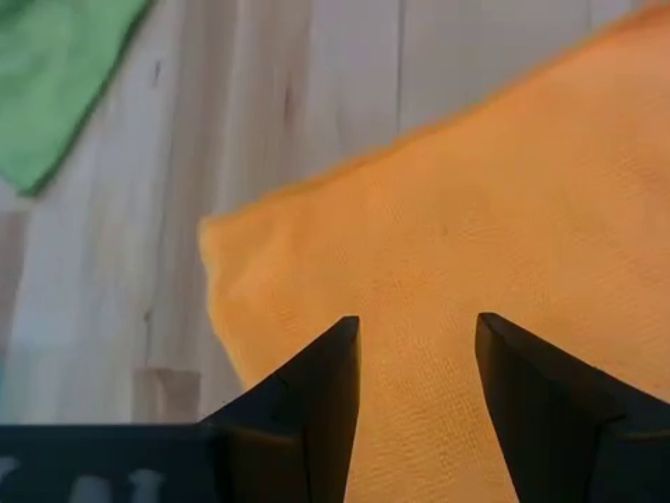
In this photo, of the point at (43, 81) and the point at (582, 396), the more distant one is the point at (43, 81).
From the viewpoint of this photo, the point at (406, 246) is 17 centimeters away.
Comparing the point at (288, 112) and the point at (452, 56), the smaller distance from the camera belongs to the point at (452, 56).
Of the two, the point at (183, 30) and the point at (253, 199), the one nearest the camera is the point at (253, 199).
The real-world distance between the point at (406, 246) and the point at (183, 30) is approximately 18 centimeters.
